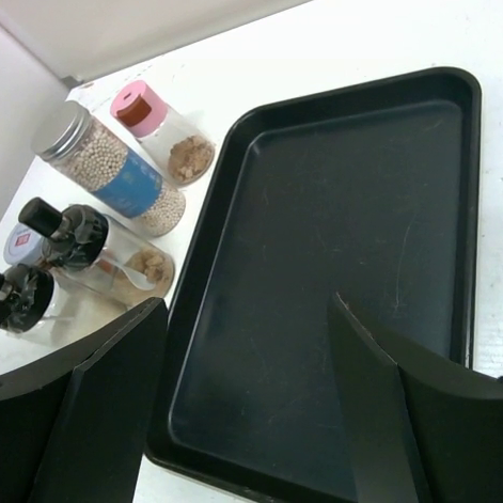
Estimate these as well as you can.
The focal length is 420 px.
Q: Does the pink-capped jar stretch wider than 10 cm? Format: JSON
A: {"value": false}
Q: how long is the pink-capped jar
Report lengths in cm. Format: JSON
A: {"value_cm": 11.7}
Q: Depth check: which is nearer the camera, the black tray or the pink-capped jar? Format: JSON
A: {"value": "black tray"}
